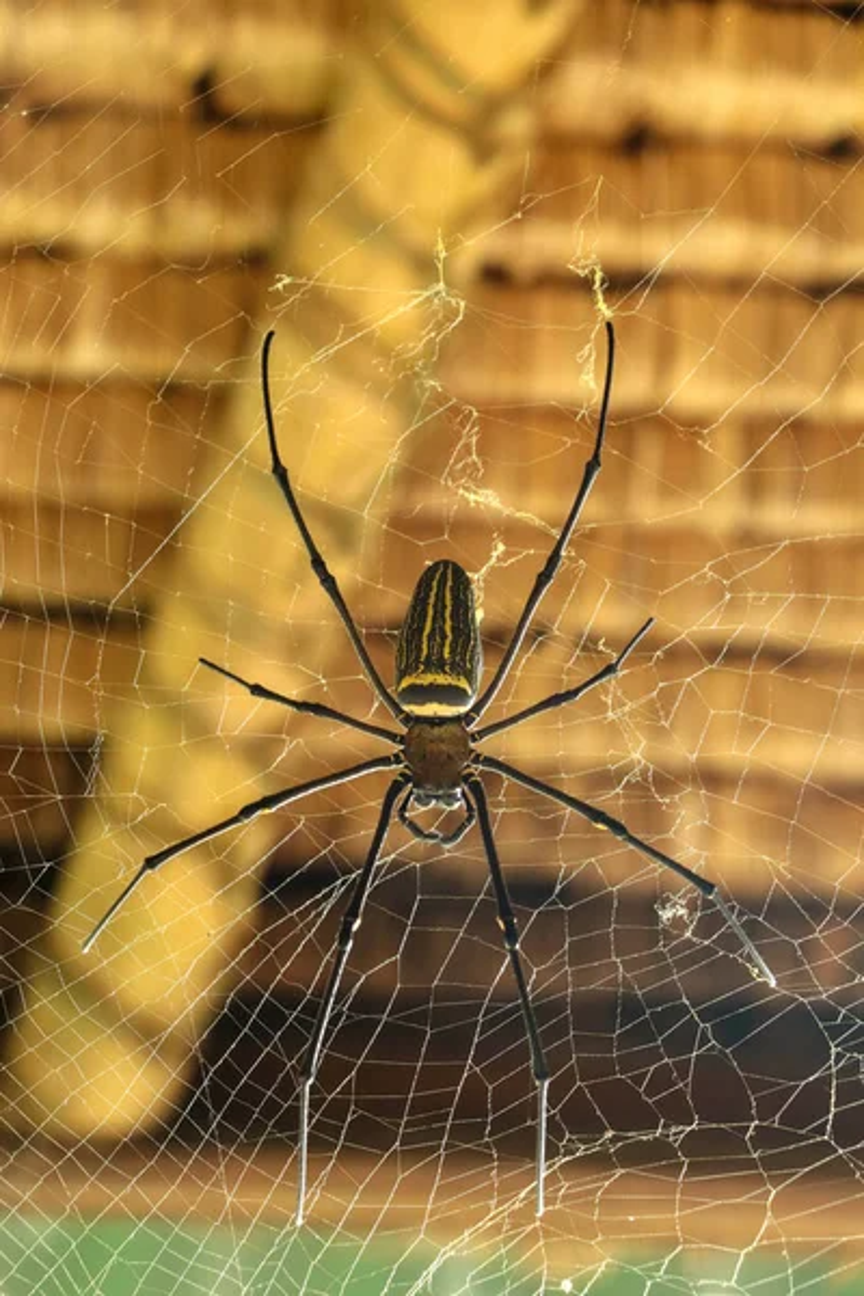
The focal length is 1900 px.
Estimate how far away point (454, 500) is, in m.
0.319
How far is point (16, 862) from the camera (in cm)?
33.0
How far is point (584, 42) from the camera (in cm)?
29.9
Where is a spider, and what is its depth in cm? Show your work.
Position in the image: (435, 754)
Edge pixels: (299, 1221), (610, 320)
Size in the image = sqrt((610 - 299)^2 + (1221 - 320)^2) = 953 px
True size ≈ 15.0 cm
Depth = focal length * true size / size in the image = 1900 * 15.0 / 953 = 29.9 cm
